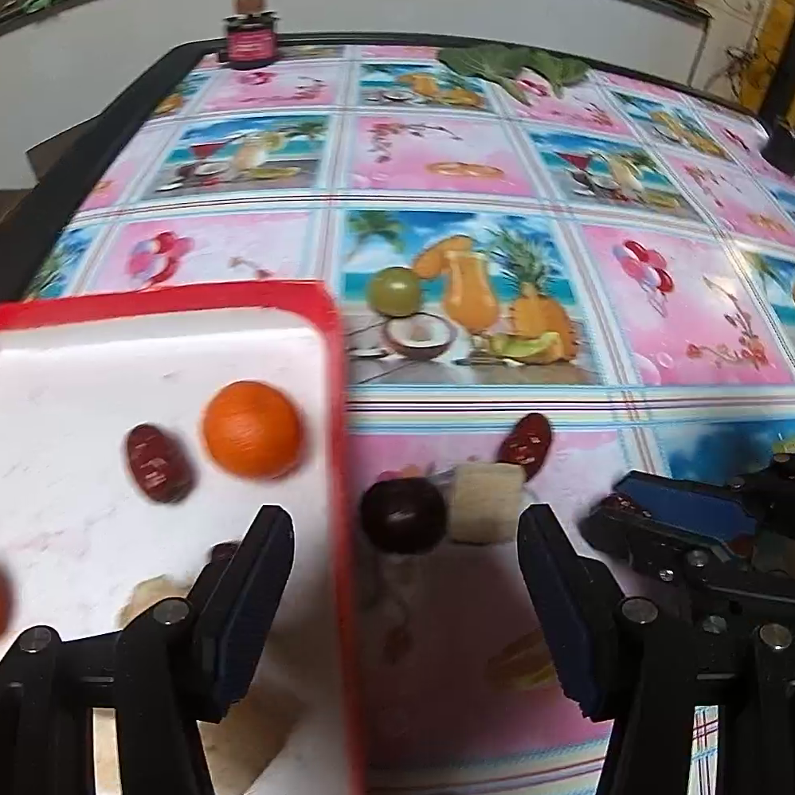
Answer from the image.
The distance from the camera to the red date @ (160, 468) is 16 cm.
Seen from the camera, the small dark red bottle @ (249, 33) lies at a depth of 41 cm.
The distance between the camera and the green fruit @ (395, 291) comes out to 22 cm.
